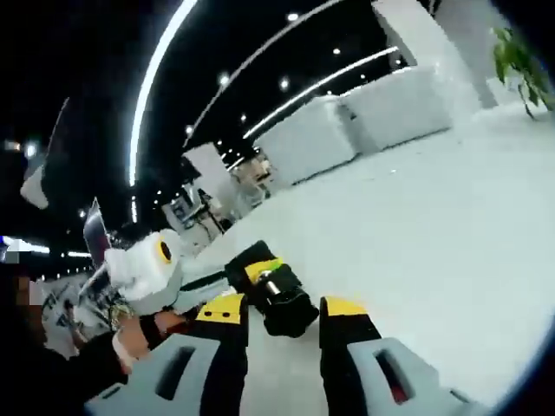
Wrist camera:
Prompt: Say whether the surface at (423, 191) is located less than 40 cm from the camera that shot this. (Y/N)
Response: Y.

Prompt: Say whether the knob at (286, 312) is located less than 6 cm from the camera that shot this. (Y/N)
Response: N.

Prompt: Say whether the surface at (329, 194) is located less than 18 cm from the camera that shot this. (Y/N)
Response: N.

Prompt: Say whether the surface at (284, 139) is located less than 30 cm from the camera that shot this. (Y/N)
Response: N.

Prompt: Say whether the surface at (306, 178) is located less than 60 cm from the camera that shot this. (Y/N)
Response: N.

